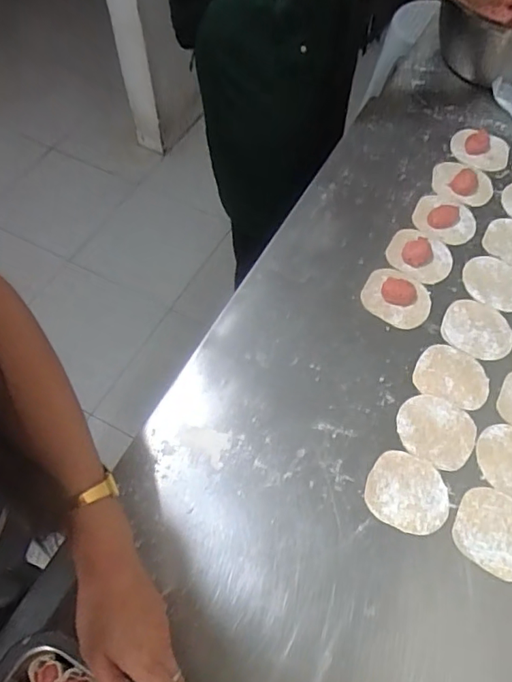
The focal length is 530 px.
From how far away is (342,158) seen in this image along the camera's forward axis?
2.661 ft

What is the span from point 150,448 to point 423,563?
0.981 feet

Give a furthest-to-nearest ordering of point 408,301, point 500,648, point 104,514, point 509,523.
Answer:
point 408,301 → point 509,523 → point 500,648 → point 104,514

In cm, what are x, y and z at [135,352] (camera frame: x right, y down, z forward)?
(-36.0, 3.4, 157.9)

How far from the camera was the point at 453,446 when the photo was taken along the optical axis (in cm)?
57.1

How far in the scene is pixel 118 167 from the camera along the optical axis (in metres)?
1.994

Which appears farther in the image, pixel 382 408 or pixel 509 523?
pixel 382 408

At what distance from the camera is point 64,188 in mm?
2013

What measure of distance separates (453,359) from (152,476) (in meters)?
0.372

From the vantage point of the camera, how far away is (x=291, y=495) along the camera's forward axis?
0.548m

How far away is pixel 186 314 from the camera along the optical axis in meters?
1.621

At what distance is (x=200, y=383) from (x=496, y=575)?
36.0cm

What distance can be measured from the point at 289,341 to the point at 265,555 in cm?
24.7

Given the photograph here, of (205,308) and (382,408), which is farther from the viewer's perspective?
(205,308)

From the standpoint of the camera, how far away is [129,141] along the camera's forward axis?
79.39 inches

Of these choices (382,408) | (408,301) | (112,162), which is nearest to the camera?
(382,408)

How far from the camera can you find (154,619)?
16.33 inches

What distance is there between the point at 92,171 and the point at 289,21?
1330 millimetres

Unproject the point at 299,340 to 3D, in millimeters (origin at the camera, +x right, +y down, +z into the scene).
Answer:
(53, 0, 641)

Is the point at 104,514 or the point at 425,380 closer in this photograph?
the point at 104,514

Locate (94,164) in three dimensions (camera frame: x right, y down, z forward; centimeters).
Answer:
(-61.4, -67.1, 200.0)

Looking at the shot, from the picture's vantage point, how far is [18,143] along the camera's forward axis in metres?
2.008

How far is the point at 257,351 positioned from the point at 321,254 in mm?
180
